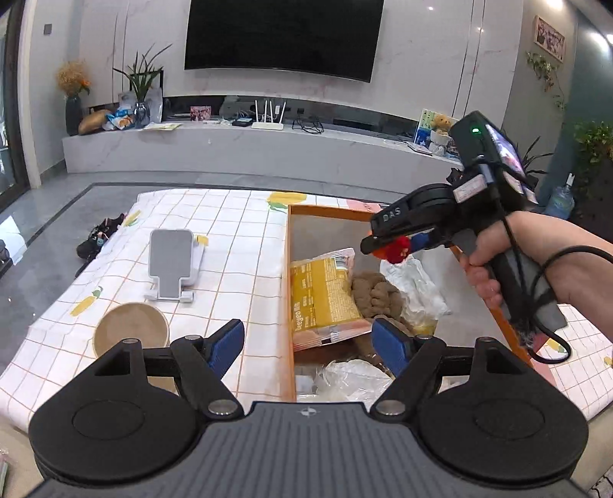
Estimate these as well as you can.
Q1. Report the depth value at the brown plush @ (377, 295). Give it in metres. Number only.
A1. 0.299

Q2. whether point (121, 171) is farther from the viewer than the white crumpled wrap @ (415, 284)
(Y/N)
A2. Y

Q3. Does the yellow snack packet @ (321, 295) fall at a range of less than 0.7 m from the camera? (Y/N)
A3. Y

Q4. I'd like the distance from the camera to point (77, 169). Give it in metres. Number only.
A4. 1.570

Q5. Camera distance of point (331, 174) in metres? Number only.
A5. 1.717

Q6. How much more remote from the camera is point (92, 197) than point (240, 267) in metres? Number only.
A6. 0.932

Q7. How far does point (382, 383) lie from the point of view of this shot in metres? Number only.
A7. 0.218

